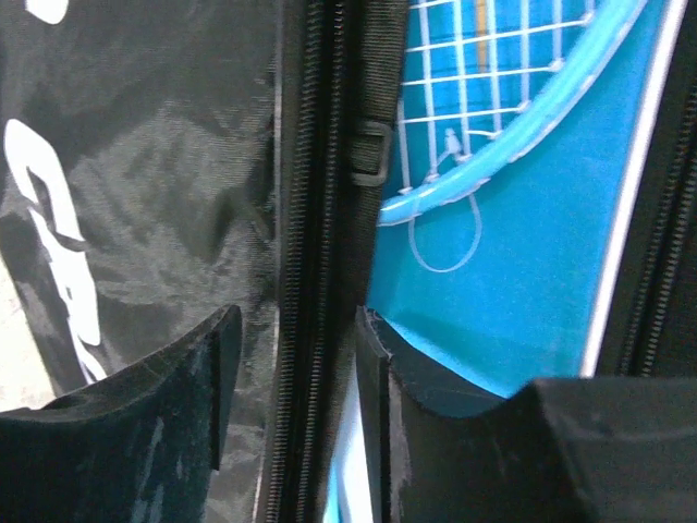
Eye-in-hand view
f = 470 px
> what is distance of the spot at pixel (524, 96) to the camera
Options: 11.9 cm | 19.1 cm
11.9 cm
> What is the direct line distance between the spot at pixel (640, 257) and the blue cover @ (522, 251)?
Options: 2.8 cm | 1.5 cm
2.8 cm
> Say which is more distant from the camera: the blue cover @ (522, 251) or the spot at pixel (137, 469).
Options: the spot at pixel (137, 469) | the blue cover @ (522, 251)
the blue cover @ (522, 251)
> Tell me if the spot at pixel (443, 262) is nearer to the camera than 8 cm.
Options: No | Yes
No
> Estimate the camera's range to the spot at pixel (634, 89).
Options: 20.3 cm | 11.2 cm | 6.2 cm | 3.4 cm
11.2 cm
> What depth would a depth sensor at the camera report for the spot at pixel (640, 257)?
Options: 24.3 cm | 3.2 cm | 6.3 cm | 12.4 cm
12.4 cm
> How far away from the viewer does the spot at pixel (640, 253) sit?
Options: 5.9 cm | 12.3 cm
12.3 cm
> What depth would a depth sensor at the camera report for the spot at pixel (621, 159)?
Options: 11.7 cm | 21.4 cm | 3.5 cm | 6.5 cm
11.7 cm
